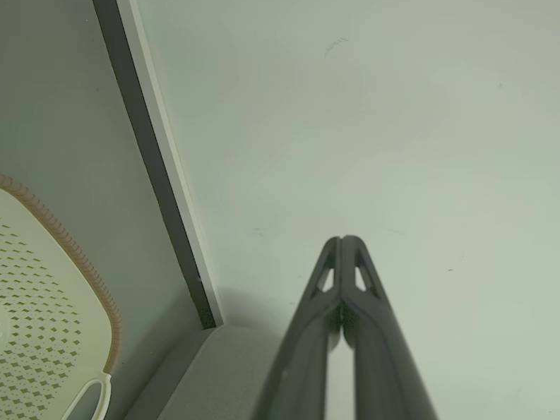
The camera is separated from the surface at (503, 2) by 407 millimetres.
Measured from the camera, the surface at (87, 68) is 574 millimetres away.
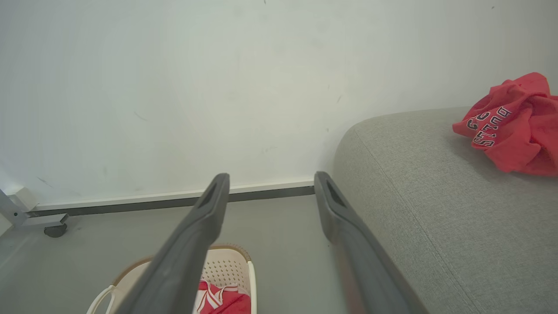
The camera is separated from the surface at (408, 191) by 311 millimetres.
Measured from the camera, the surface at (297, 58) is 541 millimetres away.
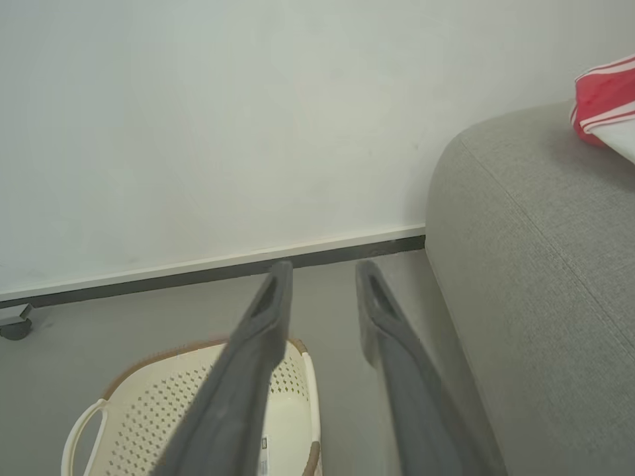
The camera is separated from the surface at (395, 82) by 559 millimetres.
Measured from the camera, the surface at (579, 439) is 195 millimetres away.
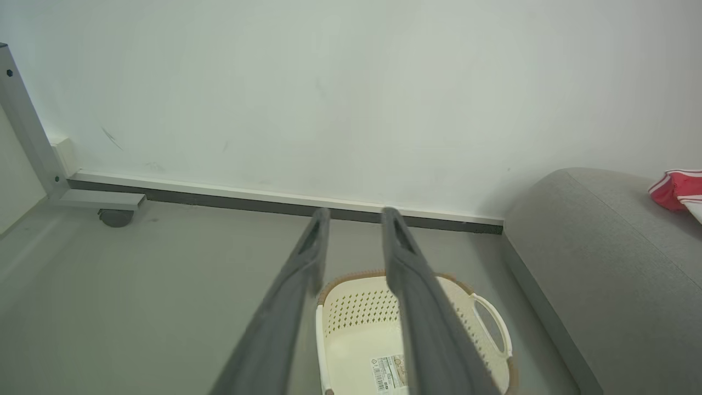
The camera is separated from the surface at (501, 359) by 414 millimetres.
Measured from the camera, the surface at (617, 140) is 710 millimetres away.
